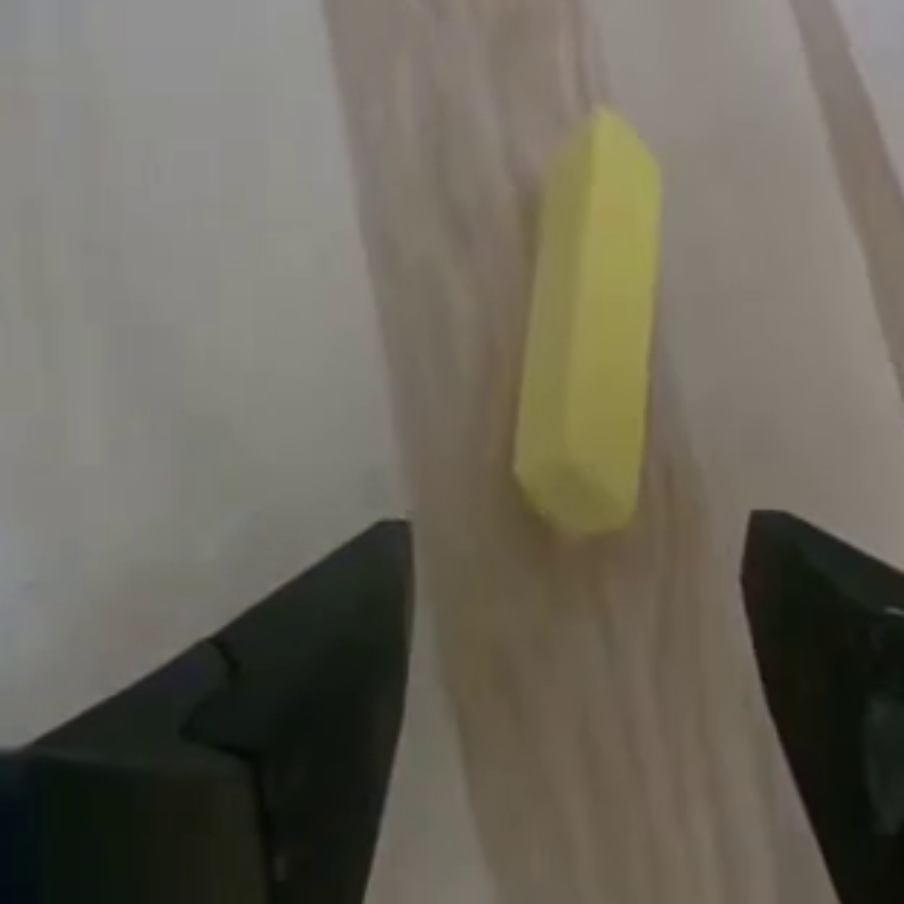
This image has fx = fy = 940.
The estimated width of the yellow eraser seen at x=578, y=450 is 0.018 metres.
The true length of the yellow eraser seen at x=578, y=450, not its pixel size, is 0.065 metres.
